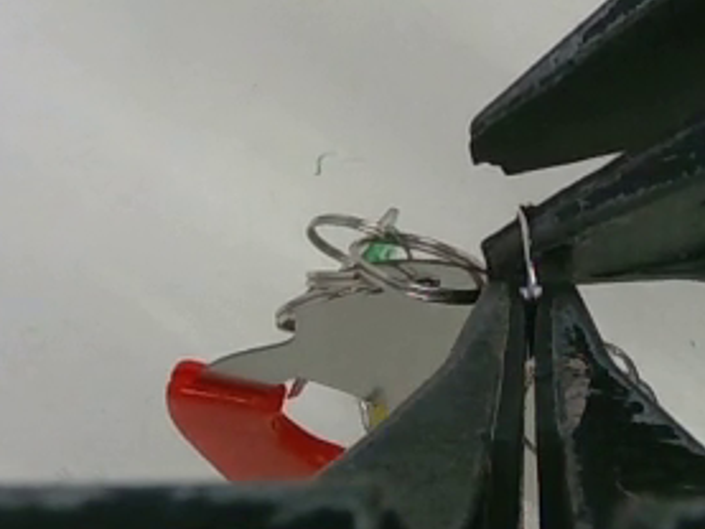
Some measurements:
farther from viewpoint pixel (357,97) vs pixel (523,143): pixel (357,97)
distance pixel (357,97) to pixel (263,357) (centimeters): 19
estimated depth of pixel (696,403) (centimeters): 30
